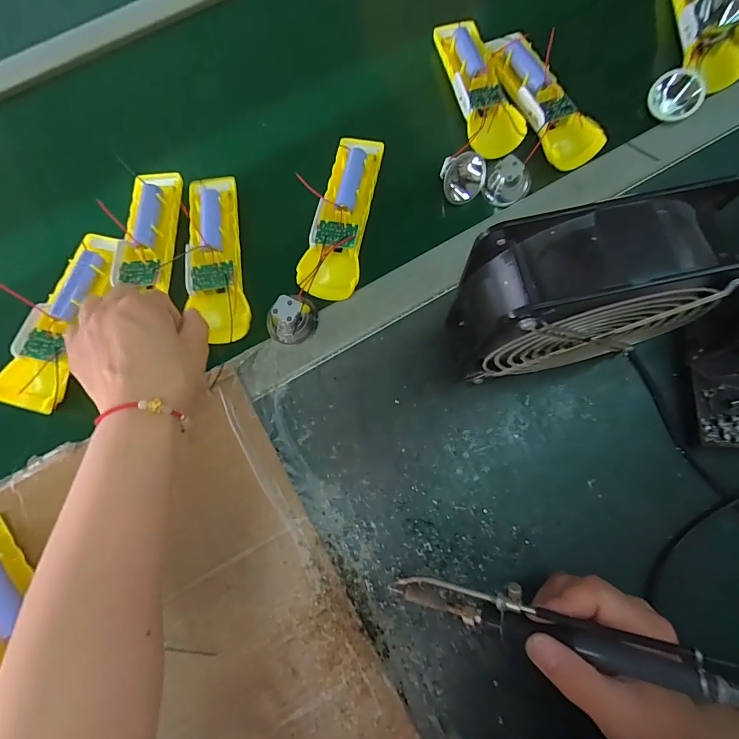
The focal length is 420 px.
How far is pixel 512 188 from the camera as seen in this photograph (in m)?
0.369

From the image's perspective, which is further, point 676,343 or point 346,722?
point 676,343

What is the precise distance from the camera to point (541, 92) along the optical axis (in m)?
0.365

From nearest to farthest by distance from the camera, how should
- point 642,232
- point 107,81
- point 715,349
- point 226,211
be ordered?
point 642,232
point 715,349
point 226,211
point 107,81

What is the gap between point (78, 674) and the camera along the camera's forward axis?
7.11 inches

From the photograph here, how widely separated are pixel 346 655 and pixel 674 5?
59.6 centimetres

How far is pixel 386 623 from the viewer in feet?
0.983

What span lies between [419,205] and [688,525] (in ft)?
1.186

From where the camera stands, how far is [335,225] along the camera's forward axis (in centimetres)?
35.9

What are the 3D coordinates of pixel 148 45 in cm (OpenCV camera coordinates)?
(-25.7, -37.7, 49.3)

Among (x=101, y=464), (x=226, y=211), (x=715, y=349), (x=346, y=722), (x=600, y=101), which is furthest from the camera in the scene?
(x=600, y=101)

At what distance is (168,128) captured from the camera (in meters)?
0.548

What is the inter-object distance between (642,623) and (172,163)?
67.5 cm

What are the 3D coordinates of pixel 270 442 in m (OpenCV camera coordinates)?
(-0.077, 0.057, 0.332)

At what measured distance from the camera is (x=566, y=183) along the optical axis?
1.189ft

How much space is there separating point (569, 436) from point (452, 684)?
194 mm

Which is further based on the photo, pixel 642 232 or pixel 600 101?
pixel 600 101

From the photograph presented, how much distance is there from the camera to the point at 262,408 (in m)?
0.342

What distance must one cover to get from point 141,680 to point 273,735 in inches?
5.06

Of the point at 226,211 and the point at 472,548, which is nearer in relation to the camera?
the point at 472,548

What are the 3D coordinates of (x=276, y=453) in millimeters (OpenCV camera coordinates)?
(-73, 66, 330)

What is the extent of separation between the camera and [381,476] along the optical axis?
0.329m

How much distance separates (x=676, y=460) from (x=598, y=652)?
0.532 feet
